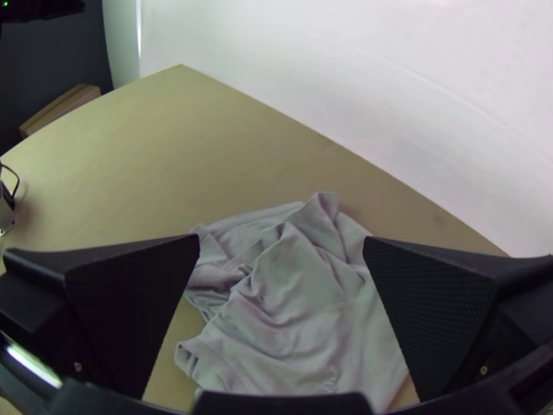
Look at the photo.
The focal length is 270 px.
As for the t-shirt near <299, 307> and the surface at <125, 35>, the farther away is the surface at <125, 35>.
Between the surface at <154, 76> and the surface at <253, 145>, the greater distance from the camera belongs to the surface at <154, 76>.
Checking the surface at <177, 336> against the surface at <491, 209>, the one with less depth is the surface at <177, 336>.
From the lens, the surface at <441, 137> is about 42.9 cm away.
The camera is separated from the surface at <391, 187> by 50.4 cm.
